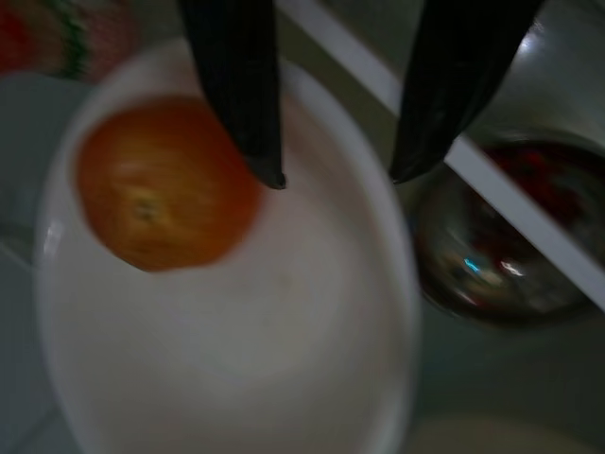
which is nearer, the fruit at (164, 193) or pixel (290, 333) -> The fruit at (164, 193).
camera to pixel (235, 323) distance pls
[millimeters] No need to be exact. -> 177 millimeters.
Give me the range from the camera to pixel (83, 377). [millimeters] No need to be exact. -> 175 millimeters.
